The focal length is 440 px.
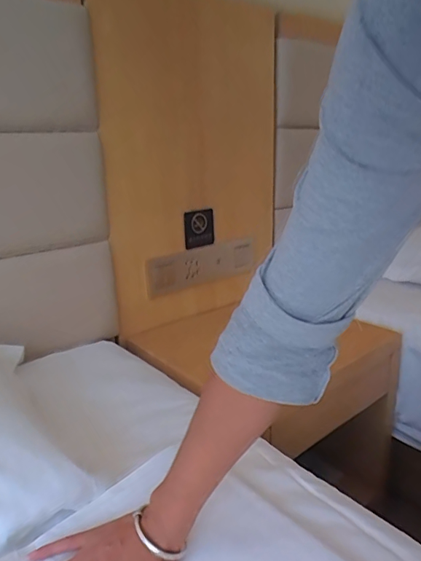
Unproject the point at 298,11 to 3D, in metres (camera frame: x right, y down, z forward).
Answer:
(0.253, -0.771, 1.263)

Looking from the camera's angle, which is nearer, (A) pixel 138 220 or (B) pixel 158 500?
(B) pixel 158 500

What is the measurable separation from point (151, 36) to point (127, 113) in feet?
0.650

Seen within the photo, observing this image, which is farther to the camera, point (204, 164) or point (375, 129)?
point (204, 164)

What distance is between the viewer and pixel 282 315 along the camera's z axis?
34.2 centimetres

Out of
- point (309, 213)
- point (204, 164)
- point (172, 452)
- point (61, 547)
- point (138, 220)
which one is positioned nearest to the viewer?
point (309, 213)

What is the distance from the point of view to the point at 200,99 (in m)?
1.124

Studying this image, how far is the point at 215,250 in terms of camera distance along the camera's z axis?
1.168 meters

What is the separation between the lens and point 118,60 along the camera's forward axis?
0.944 metres

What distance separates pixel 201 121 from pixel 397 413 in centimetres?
89.3

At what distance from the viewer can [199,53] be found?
3.581ft

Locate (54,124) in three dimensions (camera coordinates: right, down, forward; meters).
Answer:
(-0.367, -0.369, 1.042)

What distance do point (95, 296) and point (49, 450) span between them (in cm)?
52.4

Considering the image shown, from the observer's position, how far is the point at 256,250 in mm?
1277

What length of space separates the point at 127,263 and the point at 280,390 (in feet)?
2.340

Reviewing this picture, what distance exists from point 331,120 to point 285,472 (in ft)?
1.533

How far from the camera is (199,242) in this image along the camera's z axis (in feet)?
3.778

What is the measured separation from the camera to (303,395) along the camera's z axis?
0.381m

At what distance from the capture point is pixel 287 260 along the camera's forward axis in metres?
0.326

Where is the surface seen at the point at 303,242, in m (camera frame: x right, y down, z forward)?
(0.066, -0.026, 0.311)

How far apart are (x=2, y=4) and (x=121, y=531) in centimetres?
69.1

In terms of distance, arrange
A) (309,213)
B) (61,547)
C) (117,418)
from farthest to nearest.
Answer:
1. (117,418)
2. (61,547)
3. (309,213)

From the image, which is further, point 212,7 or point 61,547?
point 212,7
